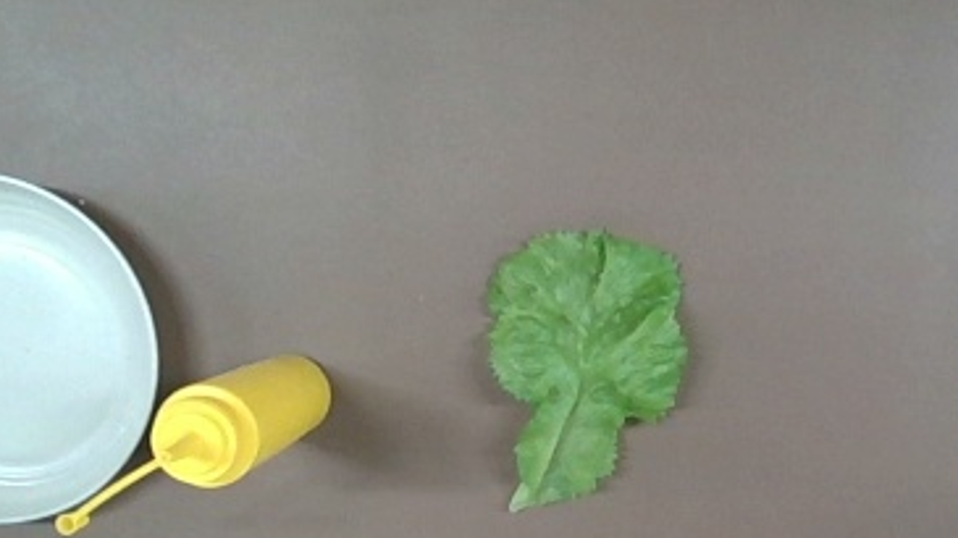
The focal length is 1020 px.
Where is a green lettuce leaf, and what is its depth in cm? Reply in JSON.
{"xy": [589, 339], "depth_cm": 57.1}
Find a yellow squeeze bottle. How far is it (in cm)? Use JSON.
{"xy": [227, 423], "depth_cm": 44.7}
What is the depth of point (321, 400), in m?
0.57
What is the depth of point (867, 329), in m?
0.59
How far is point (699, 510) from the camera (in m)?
0.61
